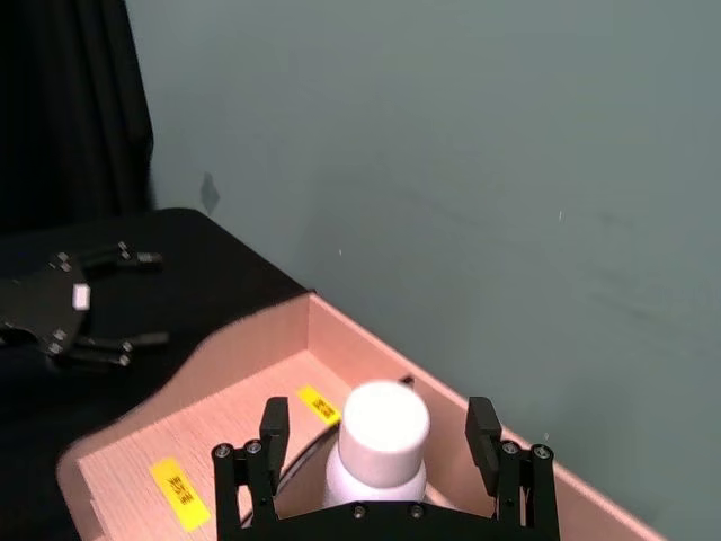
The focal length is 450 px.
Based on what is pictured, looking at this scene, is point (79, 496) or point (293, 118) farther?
point (293, 118)

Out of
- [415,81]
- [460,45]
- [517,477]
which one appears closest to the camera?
[517,477]

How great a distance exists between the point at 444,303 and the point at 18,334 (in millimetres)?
347

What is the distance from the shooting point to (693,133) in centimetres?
26.2

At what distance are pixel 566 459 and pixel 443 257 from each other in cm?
21.1

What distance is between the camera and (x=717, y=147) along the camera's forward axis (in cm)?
25.6

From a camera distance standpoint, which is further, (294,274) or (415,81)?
(294,274)

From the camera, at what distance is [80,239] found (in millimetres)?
672

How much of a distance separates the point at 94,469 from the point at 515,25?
0.40m

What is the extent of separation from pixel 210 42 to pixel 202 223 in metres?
0.28

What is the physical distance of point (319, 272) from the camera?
23.22 inches

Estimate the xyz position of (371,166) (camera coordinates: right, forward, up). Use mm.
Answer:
(14, 464, 109)

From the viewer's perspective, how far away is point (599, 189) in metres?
0.31

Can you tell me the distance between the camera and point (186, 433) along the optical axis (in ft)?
0.93

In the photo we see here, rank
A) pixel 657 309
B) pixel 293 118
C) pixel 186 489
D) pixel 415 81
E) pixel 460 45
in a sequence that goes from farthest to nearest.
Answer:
pixel 293 118, pixel 415 81, pixel 460 45, pixel 657 309, pixel 186 489

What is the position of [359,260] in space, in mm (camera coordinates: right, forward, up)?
(3, 522, 12)

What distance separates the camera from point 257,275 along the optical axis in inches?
24.77

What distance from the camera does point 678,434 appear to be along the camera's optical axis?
12.47 inches

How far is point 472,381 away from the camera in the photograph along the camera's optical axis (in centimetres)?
44.6

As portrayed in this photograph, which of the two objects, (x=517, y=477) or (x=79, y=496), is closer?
(x=517, y=477)

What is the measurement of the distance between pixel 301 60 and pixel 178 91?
1.130 feet

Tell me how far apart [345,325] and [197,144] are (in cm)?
55.6

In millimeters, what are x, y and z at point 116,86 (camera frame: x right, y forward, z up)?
(-444, 810, 340)
